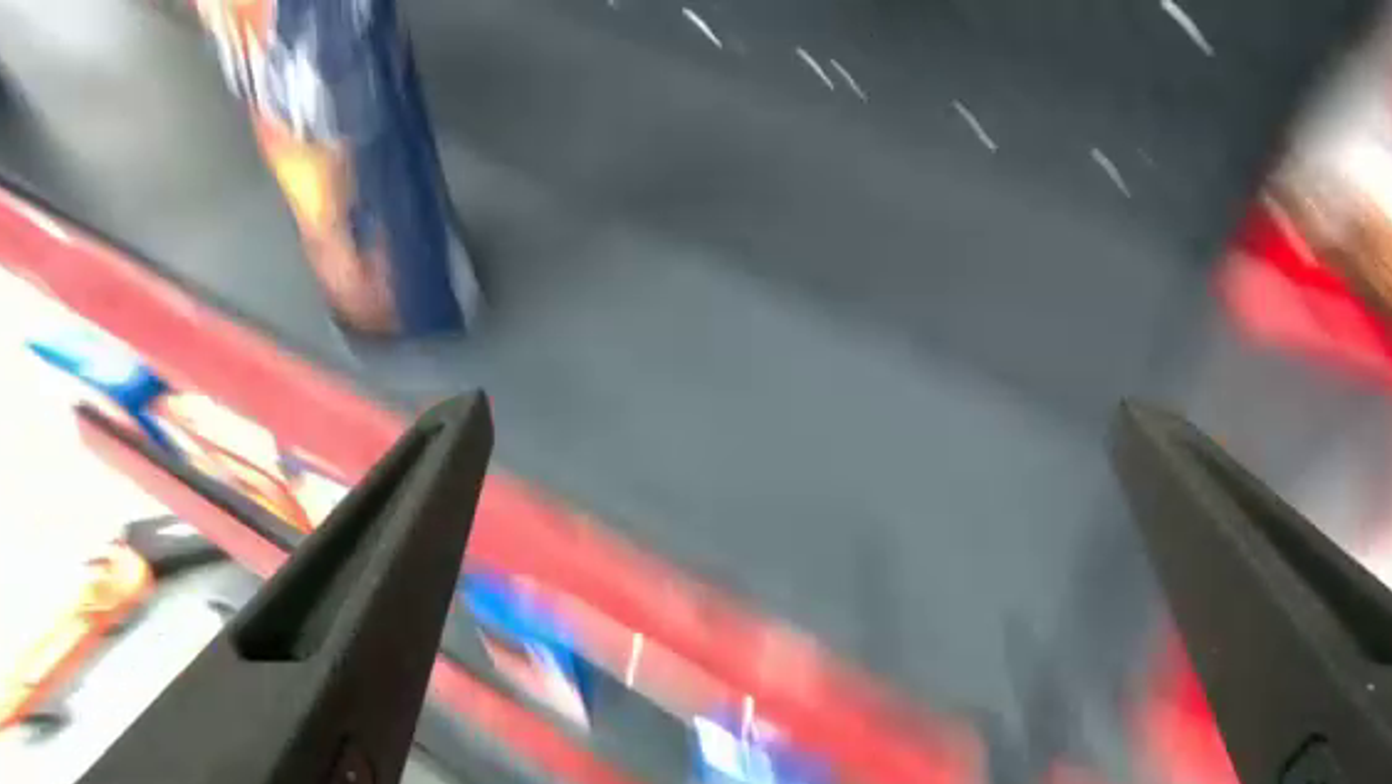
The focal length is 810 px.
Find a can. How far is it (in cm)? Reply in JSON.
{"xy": [315, 53], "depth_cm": 24.8}
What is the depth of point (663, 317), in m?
0.366
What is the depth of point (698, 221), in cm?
40.5
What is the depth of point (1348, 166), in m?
0.330
